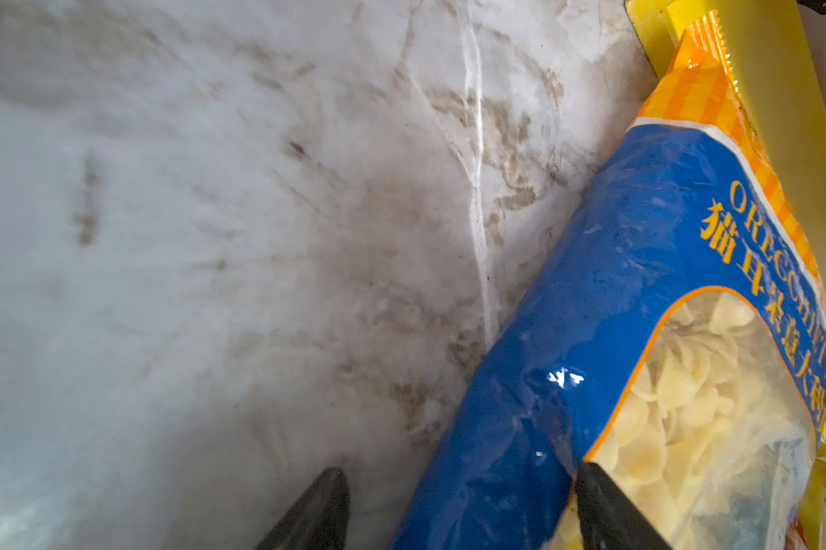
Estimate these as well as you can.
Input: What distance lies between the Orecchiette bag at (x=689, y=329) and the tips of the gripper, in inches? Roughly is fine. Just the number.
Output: 3
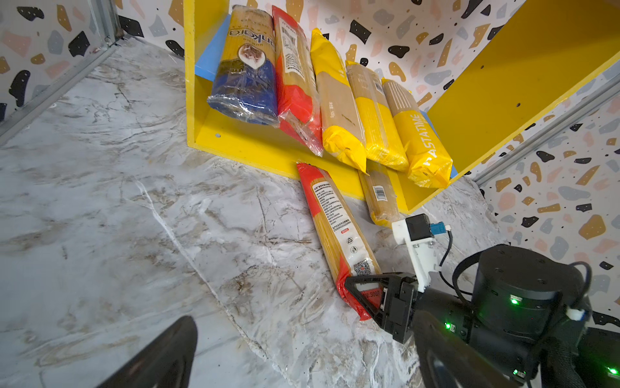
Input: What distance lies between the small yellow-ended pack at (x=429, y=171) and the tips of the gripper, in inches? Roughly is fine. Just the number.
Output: 12
